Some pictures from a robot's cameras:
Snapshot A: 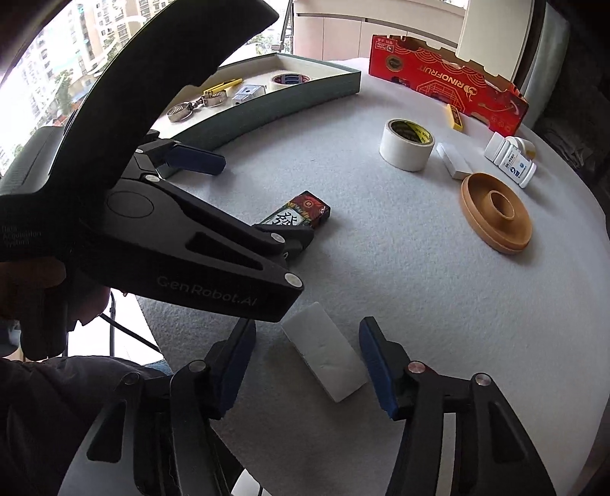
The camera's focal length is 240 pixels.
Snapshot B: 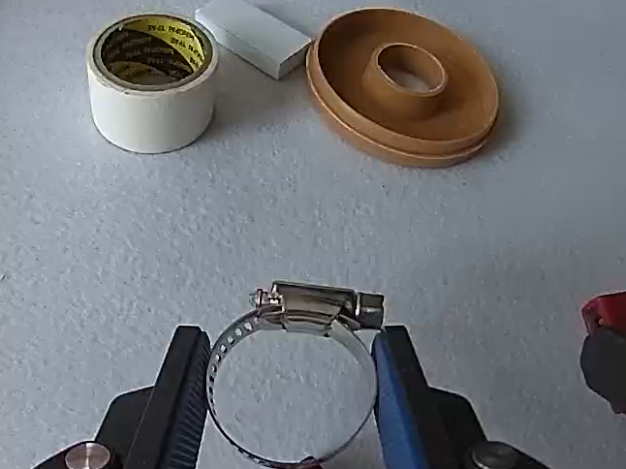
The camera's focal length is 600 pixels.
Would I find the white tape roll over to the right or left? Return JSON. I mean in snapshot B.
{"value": "left"}

